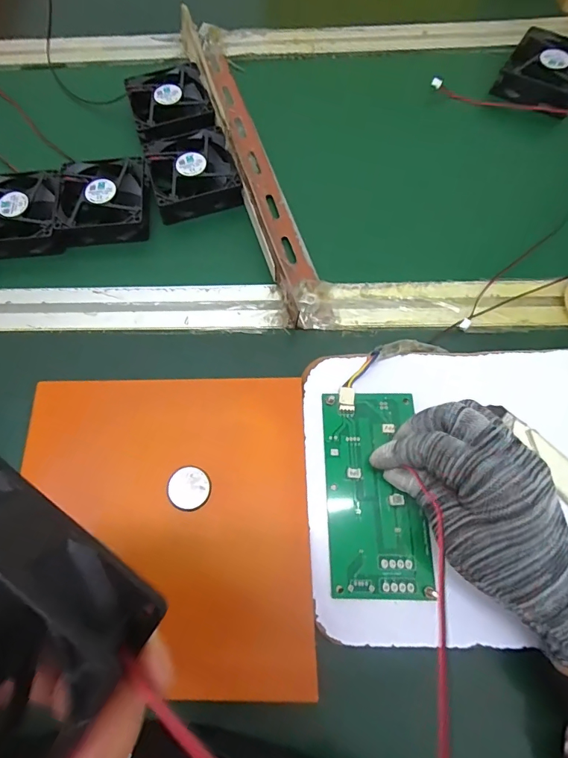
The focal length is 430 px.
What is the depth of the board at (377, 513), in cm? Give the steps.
Endpoints: (373, 394), (384, 599)
Physical size ~ 13.9 cm
Apparent size = sqrt((384 - 373)**2 + (599 - 394)**2) = 205 px
Distance from the camera = focal length * physical size / apparent size = 430 * 13.9 / 205 = 29.2 cm
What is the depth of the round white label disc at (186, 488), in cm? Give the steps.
Endpoints: (188, 466), (188, 511)
Physical size ~ 3.1 cm
Apparent size = 511 - 466 = 45 px
Distance from the camera = focal length * physical size / apparent size = 430 * 3.1 / 45 = 29.6 cm
